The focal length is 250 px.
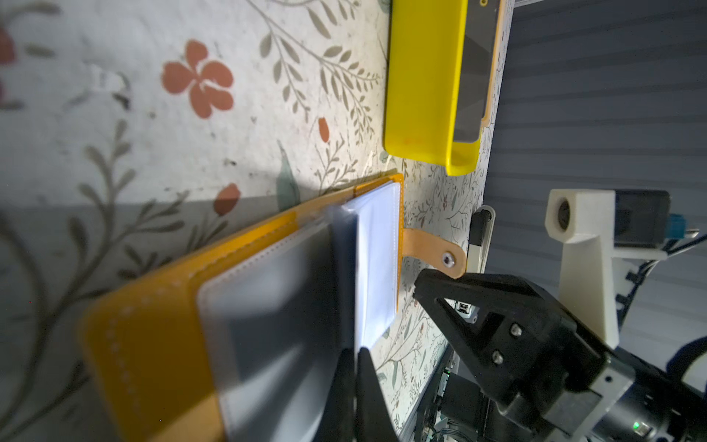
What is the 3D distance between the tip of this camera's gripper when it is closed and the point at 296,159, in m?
0.076

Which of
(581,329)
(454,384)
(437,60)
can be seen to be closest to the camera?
(437,60)

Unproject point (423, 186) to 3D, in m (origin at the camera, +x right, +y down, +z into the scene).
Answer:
(0.063, -0.030, 0.224)

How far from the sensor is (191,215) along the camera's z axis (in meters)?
0.066

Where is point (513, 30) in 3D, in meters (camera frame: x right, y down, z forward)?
(0.391, -0.437, 0.606)

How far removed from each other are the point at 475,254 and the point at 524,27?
1.743 feet

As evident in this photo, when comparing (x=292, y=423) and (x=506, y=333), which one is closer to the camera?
(x=292, y=423)

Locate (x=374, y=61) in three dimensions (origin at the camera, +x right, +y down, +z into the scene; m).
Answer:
(0.011, -0.077, 0.128)

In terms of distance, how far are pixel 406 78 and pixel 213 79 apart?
0.098m

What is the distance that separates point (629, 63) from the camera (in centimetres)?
50.0

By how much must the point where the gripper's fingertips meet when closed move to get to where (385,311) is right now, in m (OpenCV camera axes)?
(0.022, 0.004, 0.069)

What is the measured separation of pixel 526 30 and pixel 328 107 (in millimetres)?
749

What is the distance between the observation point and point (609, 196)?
13.9 centimetres

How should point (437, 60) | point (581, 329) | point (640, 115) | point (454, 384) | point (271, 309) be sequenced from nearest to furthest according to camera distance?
point (271, 309) < point (437, 60) < point (581, 329) < point (454, 384) < point (640, 115)

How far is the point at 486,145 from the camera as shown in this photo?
0.516 metres

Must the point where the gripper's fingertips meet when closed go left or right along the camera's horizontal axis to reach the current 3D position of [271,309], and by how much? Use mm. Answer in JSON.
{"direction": "left", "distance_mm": 26}

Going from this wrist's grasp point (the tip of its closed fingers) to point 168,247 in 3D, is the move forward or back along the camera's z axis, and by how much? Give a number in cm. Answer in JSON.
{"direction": "back", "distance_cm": 3.1}

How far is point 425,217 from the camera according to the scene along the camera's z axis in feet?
0.800

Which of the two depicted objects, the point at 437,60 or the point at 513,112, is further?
the point at 513,112

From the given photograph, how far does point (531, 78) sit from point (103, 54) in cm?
77.3

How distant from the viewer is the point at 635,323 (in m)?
0.508

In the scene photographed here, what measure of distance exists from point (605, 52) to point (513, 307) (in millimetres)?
680

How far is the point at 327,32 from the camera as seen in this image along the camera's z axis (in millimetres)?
98

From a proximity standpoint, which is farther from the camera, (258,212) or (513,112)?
(513,112)

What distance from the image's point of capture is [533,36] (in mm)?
585

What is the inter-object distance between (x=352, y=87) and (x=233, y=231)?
0.081 meters

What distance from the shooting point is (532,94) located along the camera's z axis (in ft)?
1.933
